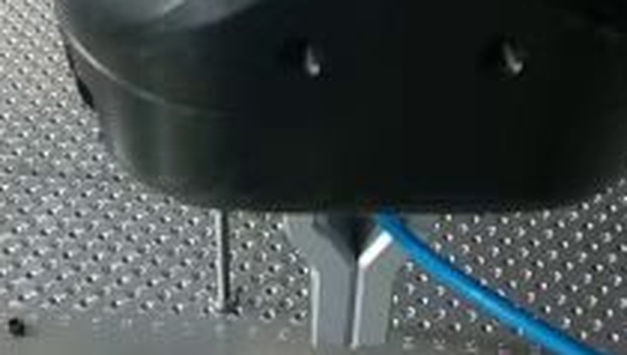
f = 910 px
- Please identify which of the point at (177, 237) and the point at (7, 16) is nearest the camera.
- The point at (177, 237)
- If I'm looking through this camera, how far away is the point at (28, 296)?
- Around 58.0 centimetres
- Quick one: how much further out is the point at (4, 150) than the point at (306, 311)?
- Around 10.0 centimetres
- Could you estimate how far the point at (306, 347) is from the camera?
- Around 56.1 centimetres
- The point at (509, 258) is how far from the camera?
- Around 63.0 centimetres
- how far between the point at (4, 150) and the point at (28, 296)
- Around 15.0 centimetres
